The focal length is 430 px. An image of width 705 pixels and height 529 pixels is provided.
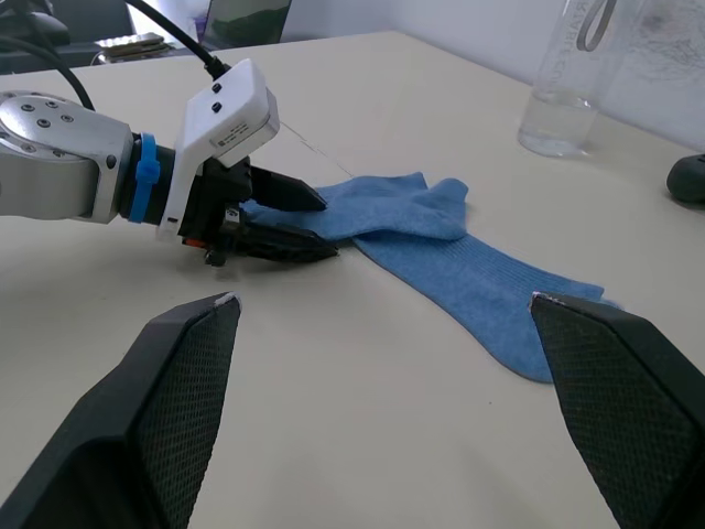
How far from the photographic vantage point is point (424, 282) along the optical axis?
29.6cm

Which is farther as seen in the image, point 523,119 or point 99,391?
point 523,119

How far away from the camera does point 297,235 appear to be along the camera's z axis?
30.2 centimetres

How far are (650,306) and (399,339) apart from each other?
0.600 feet

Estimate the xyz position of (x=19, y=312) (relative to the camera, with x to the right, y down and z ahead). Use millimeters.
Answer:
(-201, 28, 259)

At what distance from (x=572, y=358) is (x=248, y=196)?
0.744ft

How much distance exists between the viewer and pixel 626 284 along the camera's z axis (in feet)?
1.02

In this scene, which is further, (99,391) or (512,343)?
(512,343)

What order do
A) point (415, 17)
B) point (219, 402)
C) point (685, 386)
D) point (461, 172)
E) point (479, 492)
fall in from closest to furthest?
1. point (685, 386)
2. point (219, 402)
3. point (479, 492)
4. point (461, 172)
5. point (415, 17)

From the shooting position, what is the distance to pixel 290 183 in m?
0.32

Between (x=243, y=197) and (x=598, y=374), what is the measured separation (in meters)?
0.23

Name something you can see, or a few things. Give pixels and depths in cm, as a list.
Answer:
- socks (442, 237): 32.8 cm

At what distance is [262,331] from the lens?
0.26 m

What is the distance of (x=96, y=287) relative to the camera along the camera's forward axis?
0.904 ft

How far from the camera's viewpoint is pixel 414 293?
0.953 feet

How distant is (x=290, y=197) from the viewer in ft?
1.07

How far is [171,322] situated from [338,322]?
7.68 inches

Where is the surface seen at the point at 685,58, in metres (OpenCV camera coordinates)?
(0.393, -0.242, 0.495)
